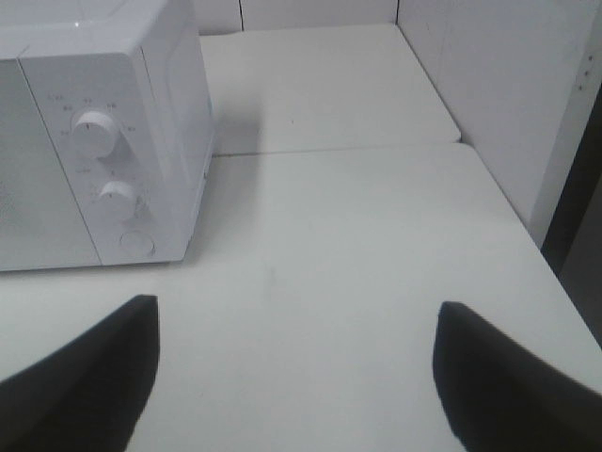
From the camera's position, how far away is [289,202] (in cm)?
60.4

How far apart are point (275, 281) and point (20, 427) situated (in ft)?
1.437

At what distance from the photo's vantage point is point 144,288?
51.0 centimetres

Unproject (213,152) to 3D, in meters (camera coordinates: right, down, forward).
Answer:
(-0.132, -0.085, 0.709)

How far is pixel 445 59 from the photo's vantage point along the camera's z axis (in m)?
0.775

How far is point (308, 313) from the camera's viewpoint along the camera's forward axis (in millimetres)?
466

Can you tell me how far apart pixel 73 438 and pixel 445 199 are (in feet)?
1.835

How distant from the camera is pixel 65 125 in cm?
41.8

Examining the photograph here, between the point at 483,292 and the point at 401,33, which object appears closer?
the point at 483,292

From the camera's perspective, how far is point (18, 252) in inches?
19.97

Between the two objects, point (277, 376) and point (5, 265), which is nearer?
point (277, 376)

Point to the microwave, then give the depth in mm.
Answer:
(103, 141), 416 mm

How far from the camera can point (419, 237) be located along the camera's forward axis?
539 millimetres

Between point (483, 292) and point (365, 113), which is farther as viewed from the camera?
point (365, 113)

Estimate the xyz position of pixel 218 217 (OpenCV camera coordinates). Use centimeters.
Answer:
(-10.4, 1.0, 59.4)

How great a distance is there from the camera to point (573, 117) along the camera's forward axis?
0.464 metres

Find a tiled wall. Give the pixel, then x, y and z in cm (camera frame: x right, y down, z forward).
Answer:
(488, 85), at (24.7, -16.3, 62.5)

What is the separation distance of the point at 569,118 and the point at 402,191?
0.206 metres

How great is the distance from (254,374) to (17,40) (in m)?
0.359
